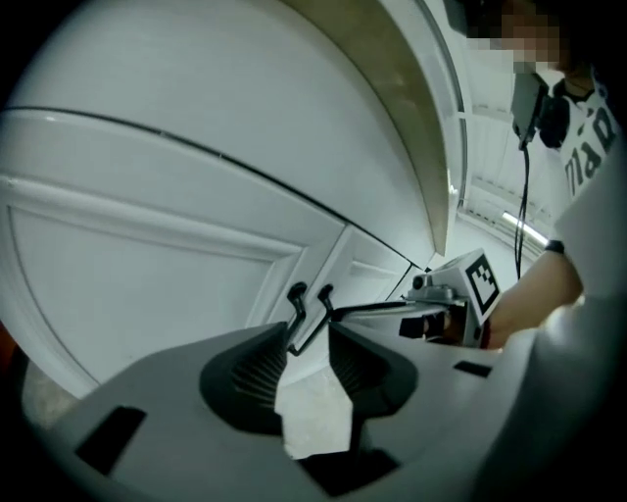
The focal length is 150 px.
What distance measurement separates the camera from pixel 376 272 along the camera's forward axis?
211 mm

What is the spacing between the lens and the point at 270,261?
0.315 feet

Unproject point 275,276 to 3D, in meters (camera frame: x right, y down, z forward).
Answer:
(-0.026, 0.017, 0.103)

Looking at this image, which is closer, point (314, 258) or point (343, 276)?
point (314, 258)

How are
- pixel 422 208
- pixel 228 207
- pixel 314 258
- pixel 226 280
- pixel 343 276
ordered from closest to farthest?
pixel 228 207, pixel 226 280, pixel 314 258, pixel 343 276, pixel 422 208

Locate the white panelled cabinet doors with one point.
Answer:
[148, 285]

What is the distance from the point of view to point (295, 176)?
0.238 feet

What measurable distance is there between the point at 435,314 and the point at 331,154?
163 millimetres

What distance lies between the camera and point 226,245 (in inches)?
2.82

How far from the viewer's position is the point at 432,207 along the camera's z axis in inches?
7.57

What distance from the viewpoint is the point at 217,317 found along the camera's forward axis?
0.301 feet

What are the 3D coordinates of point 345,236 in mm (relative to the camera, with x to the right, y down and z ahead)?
(29, -13, 124)

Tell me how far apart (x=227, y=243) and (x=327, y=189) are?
6.6cm

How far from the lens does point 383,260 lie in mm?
203

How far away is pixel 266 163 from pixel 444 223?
30.9 cm

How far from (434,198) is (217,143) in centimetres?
24.4

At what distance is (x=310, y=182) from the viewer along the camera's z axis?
79 mm

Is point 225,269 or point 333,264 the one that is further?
point 333,264
